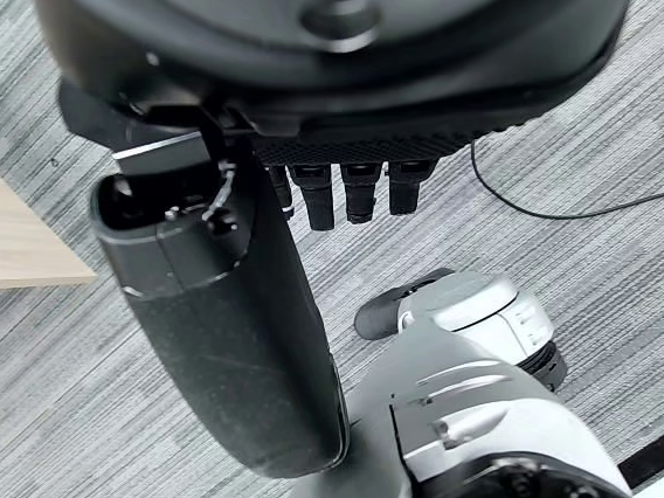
Of the spot at pixel 381,236 and the spot at pixel 358,74, the camera is farther from the spot at pixel 381,236.
Of the spot at pixel 6,431 and the spot at pixel 427,481, the camera is farther from the spot at pixel 6,431.
Of the spot at pixel 448,320 and the spot at pixel 16,177, the camera is farther from the spot at pixel 16,177.
As the crow flies, the spot at pixel 448,320 to the spot at pixel 381,236 is 0.329 m.
The photo places the spot at pixel 32,222 at a depth of 0.570 m.
A string stretched from the spot at pixel 32,222 to the spot at pixel 358,74 would measure 0.722 m.
Straight-line distance, the spot at pixel 6,431 to the spot at pixel 16,177: 0.480 m.
